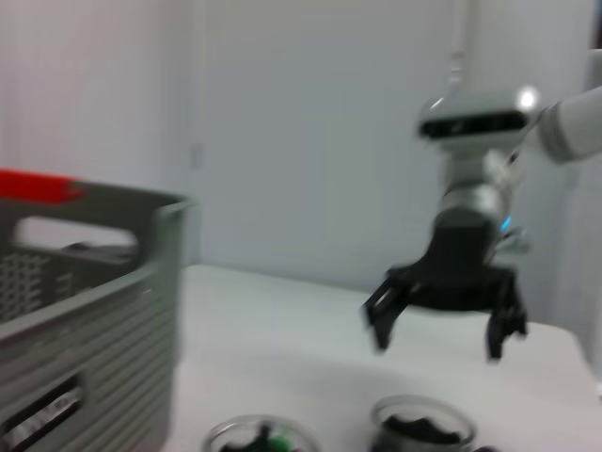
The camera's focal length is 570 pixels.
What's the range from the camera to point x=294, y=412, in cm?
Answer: Along the camera's viewing axis, point x=294, y=412 is 51cm out.
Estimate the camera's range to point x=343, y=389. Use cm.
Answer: Relative to the camera, point x=343, y=389 sits at a depth of 57cm.
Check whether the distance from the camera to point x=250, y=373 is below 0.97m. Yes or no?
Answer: Yes.
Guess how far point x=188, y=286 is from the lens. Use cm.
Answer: Point x=188, y=286 has a depth from the camera of 85cm.
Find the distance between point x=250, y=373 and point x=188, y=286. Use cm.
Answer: The straight-line distance between point x=250, y=373 and point x=188, y=286 is 30cm.
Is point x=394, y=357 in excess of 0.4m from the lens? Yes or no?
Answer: Yes.
